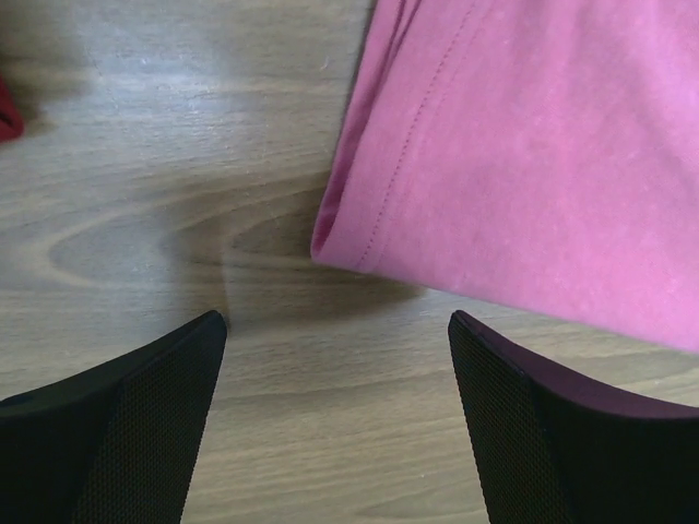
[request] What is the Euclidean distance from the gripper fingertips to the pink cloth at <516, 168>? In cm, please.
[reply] The pink cloth at <516, 168> is 8.3 cm away.
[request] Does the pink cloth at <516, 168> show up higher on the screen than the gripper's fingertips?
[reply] Yes.
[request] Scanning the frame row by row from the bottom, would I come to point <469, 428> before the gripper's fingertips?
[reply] Yes.
